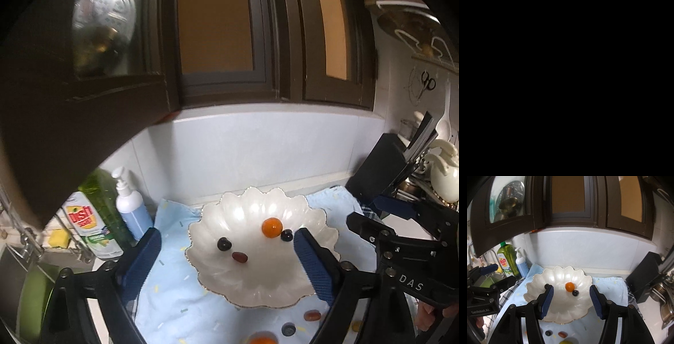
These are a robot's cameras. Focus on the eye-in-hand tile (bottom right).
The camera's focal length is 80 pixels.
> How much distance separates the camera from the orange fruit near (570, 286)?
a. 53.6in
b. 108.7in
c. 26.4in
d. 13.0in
d
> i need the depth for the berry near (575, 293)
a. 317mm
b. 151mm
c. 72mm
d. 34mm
a
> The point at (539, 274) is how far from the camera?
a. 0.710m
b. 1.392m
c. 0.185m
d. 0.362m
d
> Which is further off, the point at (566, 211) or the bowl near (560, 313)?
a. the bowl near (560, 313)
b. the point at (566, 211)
b
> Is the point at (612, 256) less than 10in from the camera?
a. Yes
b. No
b
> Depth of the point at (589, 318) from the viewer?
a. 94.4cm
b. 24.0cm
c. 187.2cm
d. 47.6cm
b
